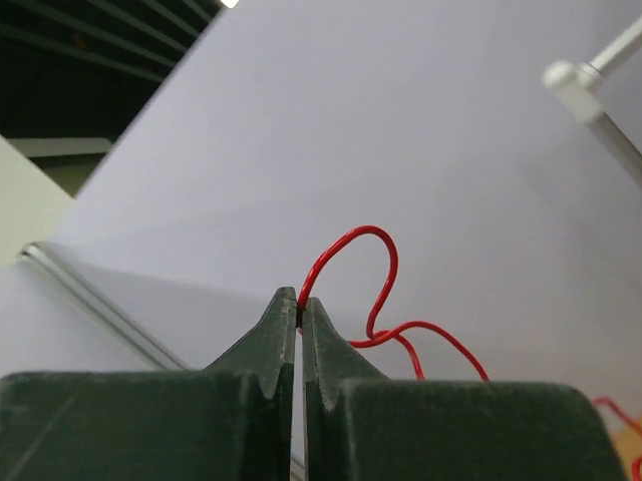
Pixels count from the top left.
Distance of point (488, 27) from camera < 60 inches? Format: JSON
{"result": true}

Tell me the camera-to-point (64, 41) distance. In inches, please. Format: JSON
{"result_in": 94.3}

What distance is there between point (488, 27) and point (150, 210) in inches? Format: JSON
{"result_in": 22.6}

